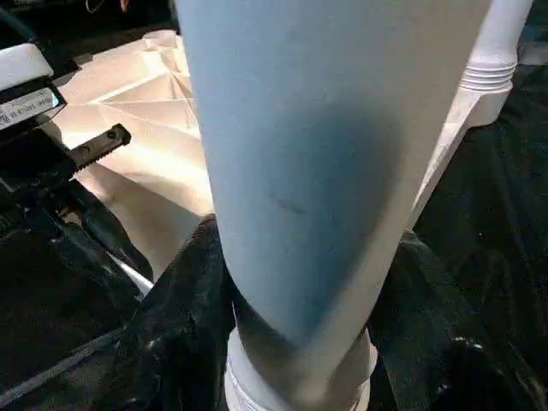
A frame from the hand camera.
Question: If you stretched a string from pixel (132, 206) straight to the small white label at (31, 105), how long would it be?
Answer: approx. 15.0 centimeters

Question: If you measured from the camera, how much farther would pixel (498, 16) be than pixel (312, 256)?
Answer: approx. 25.9 centimeters

Question: What is the depth value of pixel (32, 74)?
Answer: approx. 14.6 centimeters

